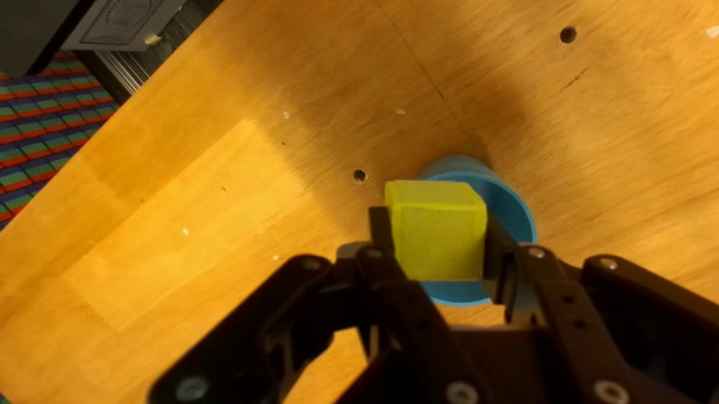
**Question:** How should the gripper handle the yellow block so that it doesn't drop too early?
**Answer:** Keep a steady grip on opposite sides

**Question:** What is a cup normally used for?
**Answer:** It is normally used for holding drinks.

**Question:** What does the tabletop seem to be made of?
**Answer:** Light-coloured wood

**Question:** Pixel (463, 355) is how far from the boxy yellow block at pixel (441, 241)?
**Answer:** 0.075 meters

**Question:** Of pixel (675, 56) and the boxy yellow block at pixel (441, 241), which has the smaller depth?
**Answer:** The boxy yellow block at pixel (441, 241)

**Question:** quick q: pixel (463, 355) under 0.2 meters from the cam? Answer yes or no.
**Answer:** Yes

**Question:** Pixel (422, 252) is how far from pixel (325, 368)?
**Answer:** 0.262 meters

